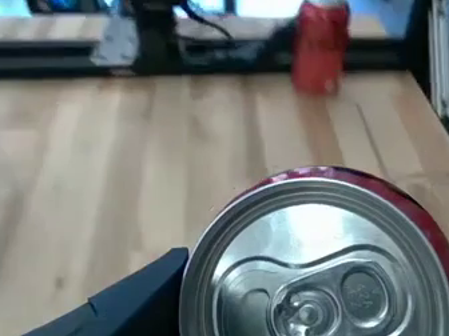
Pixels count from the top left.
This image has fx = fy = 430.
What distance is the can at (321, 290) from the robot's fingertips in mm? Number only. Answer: 25
